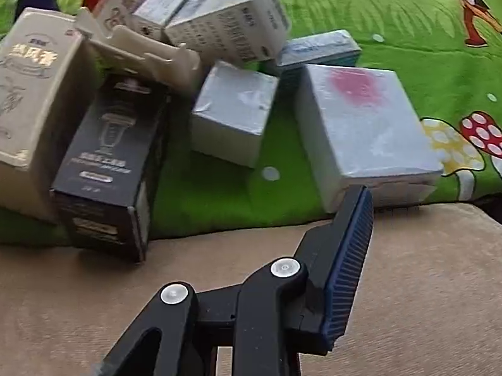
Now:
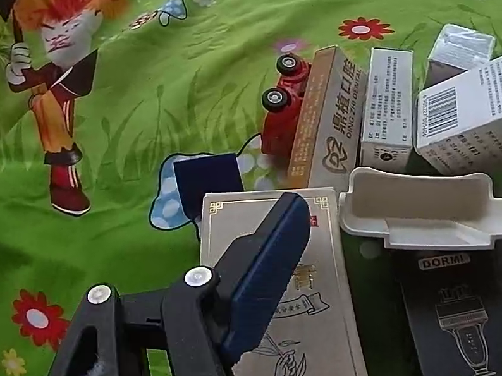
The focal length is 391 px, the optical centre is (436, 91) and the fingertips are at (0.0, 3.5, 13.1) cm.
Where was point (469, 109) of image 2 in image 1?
[205, 7]
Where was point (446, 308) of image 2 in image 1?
[112, 109]
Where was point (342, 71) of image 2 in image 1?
out of view
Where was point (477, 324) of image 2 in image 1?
[123, 125]
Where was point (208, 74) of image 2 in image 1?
out of view
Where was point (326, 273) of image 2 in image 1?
[59, 59]
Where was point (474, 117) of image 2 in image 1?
[204, 11]
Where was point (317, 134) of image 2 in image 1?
[107, 2]
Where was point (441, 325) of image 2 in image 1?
[102, 117]
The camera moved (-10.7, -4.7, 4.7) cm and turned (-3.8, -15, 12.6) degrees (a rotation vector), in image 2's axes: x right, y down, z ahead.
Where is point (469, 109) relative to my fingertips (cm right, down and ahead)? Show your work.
Same point in image 1: (205, 7)
Lens distortion: too large to triangulate
Depth ~ 18.0 cm
Right of the camera = (x - centre x) * depth / focal length = (469 - 436) * 18.0 / 391 = 1.5 cm
Down from the camera = (y - centre y) * depth / focal length = (109 - 91) * 18.0 / 391 = 0.8 cm
Offset = (right, down, depth) - fingertips = (1.5, 0.8, 18.0) - (0.0, 3.5, 13.1) = (1.5, -2.7, 4.9) cm
Between the fingers? no
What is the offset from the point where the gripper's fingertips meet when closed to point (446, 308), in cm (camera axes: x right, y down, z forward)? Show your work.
Same point in image 1: (112, 109)
Lens distortion: too large to triangulate
Depth ~ 11.9 cm
Right of the camera ~ 0.3 cm
Down from the camera ~ 7.4 cm
Offset = (right, down, depth) - fingertips = (0.3, 7.4, 11.9) - (0.0, 3.5, 13.1) = (0.3, 3.9, -1.2) cm
Between the fingers? no
